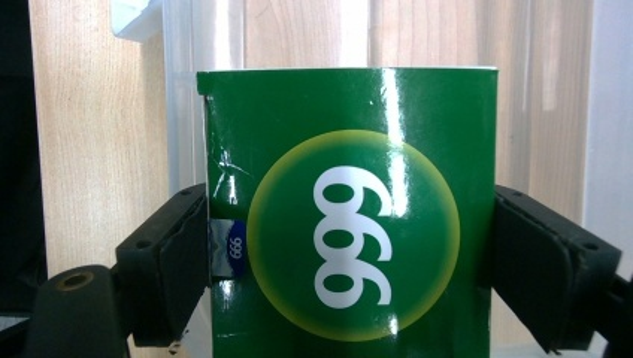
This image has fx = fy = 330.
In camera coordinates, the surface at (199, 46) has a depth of 18.9 centimetres.
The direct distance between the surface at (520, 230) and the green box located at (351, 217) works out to 3.9 centimetres.
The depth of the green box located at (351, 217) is 7.8 centimetres.
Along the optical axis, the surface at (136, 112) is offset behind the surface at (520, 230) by 11.5 centimetres.
